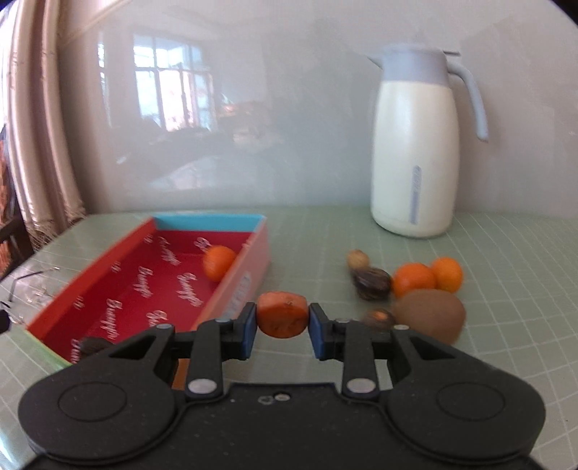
Let's figure out how wide the dark dried fruit at [372, 283] is.
Answer:
~0.035 meters
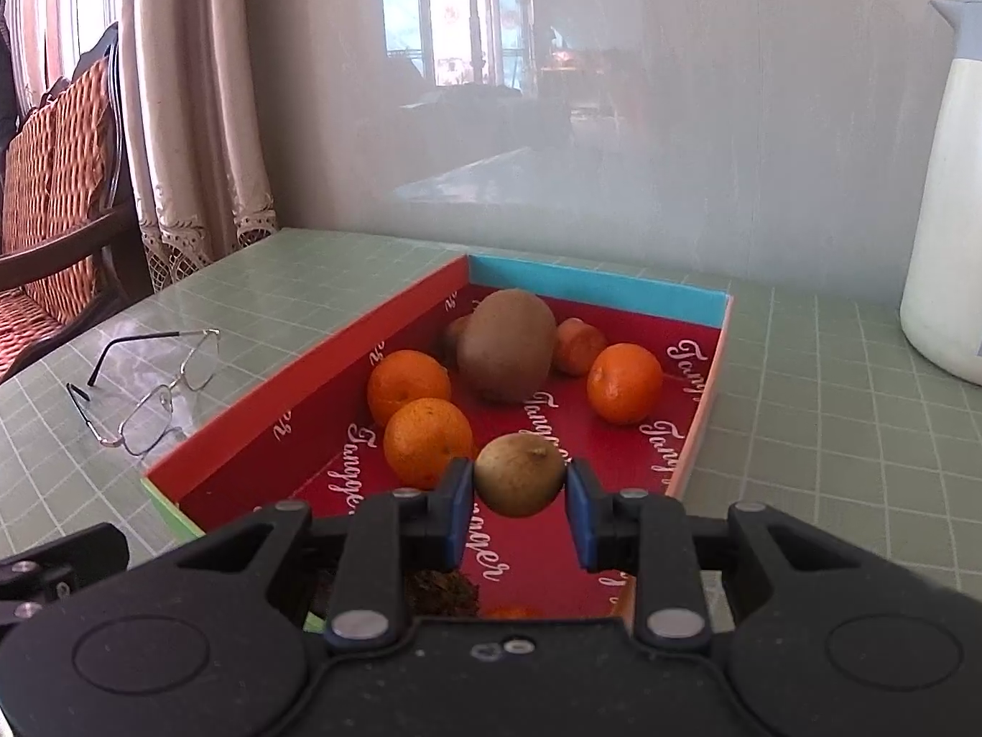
Let's figure out how wide the kiwi at [506, 344] is.
Answer:
~0.048 meters
